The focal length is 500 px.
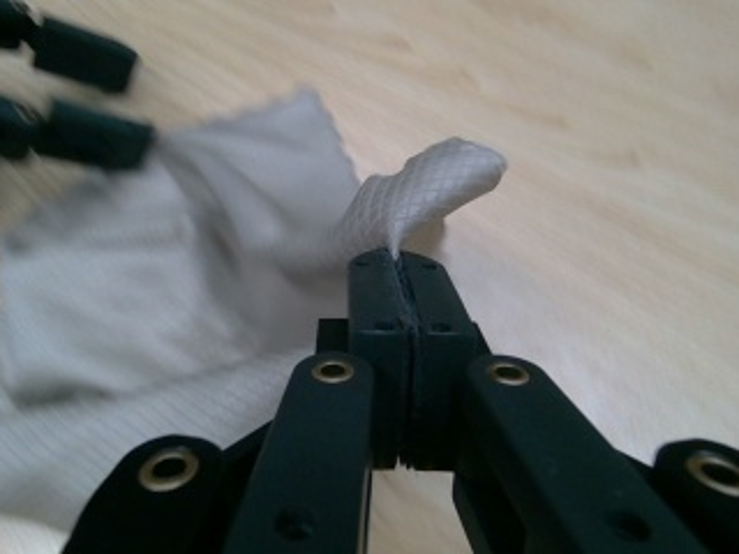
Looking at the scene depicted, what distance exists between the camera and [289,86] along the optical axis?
0.234 metres

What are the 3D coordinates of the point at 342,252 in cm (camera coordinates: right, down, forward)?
(-0.9, -0.8, 16.4)

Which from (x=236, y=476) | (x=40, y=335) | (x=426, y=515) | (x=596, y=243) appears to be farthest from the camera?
(x=596, y=243)

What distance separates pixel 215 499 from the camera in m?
0.054

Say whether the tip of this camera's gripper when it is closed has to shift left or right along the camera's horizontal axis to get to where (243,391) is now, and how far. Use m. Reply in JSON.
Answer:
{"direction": "left", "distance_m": 0.044}

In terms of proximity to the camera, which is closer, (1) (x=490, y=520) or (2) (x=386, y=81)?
(1) (x=490, y=520)

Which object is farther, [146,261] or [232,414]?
[146,261]

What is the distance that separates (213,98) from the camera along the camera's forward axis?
0.231 m

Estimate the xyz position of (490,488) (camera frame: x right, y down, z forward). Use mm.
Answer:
(17, 29, 69)

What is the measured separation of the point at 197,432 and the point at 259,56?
18.4 cm

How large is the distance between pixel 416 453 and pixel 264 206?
0.441 feet

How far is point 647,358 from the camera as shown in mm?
167

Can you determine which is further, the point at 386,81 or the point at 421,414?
the point at 386,81

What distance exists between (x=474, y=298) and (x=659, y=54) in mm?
163

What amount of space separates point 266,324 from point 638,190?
153 mm

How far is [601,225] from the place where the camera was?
19.4 cm

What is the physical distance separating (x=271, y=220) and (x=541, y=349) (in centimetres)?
10.7

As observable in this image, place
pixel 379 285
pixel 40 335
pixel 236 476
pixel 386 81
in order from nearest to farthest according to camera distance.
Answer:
pixel 236 476 < pixel 379 285 < pixel 40 335 < pixel 386 81

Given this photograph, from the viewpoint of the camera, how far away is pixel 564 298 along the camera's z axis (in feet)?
0.586

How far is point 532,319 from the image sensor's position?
175 mm

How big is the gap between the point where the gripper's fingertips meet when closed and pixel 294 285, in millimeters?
72

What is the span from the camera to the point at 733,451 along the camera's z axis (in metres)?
0.061

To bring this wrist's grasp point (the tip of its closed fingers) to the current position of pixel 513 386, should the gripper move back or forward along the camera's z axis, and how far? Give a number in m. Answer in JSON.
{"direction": "back", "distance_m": 0.043}

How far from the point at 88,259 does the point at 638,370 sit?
0.642ft

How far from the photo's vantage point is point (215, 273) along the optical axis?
7.17 inches

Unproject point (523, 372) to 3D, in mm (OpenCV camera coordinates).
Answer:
(22, 14, 74)

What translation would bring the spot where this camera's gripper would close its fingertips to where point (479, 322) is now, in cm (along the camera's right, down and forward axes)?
(3.3, 0.9, 6.2)
